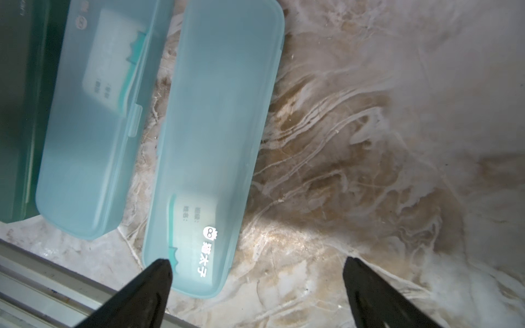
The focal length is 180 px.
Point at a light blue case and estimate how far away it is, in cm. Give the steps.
Location: (115, 31)
Edges: (52, 103), (143, 122)
Size in pixels = sqrt((143 - 52)^2 + (122 - 103)^2) = 93 px
Actual size: about 7.9 cm
Distance = focal length * actual size / size in pixels = 180 * 7.9 / 93 = 15.3 cm
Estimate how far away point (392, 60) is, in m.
0.129
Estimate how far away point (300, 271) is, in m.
0.150
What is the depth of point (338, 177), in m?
0.140
